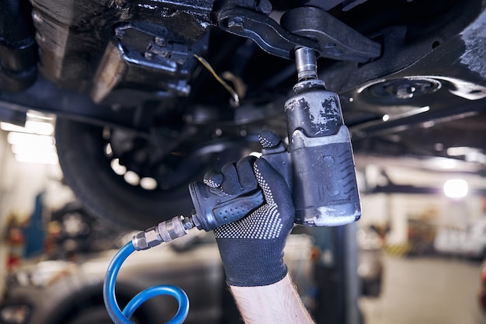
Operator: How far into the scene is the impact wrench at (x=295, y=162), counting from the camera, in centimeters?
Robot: That's 56.8 centimeters.
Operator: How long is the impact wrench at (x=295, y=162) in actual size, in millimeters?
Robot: Estimated 292 millimeters.
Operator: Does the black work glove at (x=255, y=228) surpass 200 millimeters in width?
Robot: no
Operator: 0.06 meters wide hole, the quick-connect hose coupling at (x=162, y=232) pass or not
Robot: yes
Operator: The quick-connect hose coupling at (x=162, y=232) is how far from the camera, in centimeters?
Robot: About 59.7 centimeters.
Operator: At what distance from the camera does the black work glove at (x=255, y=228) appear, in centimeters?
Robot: The camera is 59.5 centimeters from the black work glove at (x=255, y=228).
